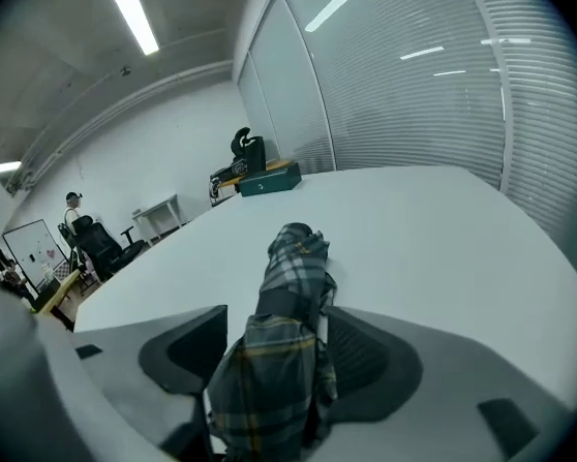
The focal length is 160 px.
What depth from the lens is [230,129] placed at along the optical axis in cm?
247.6

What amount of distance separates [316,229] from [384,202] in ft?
0.572

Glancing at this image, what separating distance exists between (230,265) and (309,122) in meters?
1.418

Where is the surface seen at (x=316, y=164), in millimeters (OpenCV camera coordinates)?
(277, -629, 1417)

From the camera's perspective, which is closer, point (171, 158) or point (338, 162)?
point (338, 162)

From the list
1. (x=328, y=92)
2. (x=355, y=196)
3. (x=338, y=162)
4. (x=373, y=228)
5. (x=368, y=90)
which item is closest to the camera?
(x=373, y=228)

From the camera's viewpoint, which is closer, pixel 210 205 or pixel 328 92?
pixel 328 92

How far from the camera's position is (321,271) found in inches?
5.52

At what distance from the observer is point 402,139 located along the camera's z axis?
644mm

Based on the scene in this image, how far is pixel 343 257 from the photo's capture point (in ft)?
0.703

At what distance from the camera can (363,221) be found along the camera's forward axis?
10.94 inches

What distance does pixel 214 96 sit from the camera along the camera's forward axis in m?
2.122

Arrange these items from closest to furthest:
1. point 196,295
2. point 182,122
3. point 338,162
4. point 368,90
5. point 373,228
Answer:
1. point 196,295
2. point 373,228
3. point 368,90
4. point 338,162
5. point 182,122

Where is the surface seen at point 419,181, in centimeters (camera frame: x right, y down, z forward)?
(37.6, -13.7, 36.8)

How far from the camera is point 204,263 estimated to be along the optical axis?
28.4 centimetres

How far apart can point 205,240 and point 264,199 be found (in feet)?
0.811

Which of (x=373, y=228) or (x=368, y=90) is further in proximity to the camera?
(x=368, y=90)

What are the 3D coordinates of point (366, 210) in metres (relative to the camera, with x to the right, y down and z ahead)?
(0.163, -0.042, 0.308)

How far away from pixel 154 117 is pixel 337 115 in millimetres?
3132

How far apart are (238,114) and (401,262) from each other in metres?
3.328

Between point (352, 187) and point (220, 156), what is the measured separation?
2912mm

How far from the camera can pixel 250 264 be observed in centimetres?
25.1

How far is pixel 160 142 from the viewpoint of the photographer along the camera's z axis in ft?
6.748
